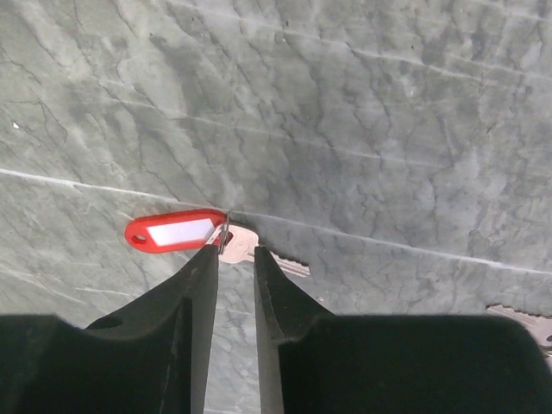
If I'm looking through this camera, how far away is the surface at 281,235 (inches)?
Roughly 6.5 in.
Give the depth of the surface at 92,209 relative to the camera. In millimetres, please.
That's 157 mm.
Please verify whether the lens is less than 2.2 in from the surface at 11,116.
no
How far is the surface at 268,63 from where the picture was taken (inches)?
Maybe 4.5 in.
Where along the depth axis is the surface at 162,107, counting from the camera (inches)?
I'd say 4.9 in.
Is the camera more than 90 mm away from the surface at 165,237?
yes
